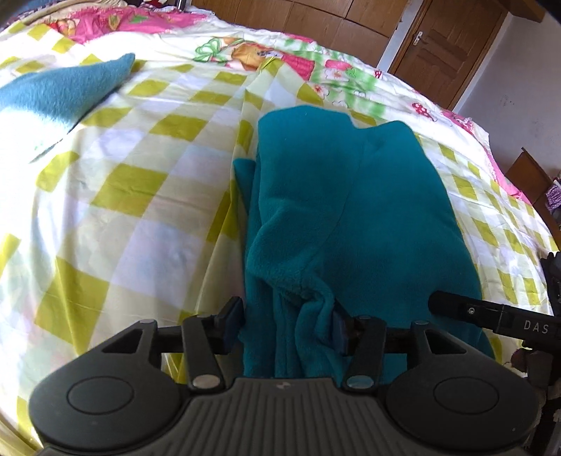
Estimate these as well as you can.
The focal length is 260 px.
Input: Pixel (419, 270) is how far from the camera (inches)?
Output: About 6.4 inches from the camera.
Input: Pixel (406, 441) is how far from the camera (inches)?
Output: About 1.5 inches from the camera.
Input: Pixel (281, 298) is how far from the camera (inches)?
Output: About 5.4 inches from the camera.
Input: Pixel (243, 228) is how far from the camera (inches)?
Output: About 7.6 inches from the camera.
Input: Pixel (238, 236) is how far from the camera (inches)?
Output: About 7.3 inches from the camera.
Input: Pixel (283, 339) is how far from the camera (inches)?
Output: About 5.1 inches from the camera.
